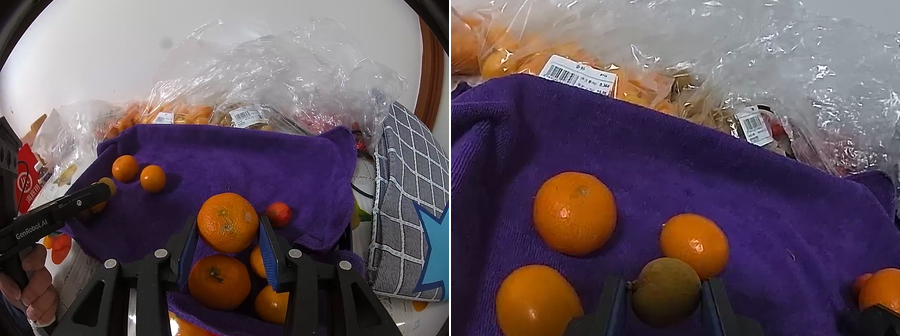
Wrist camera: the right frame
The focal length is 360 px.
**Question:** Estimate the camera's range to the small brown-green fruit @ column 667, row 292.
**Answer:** ~11.5 centimeters

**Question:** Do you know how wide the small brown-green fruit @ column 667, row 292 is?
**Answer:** ~2.2 centimeters

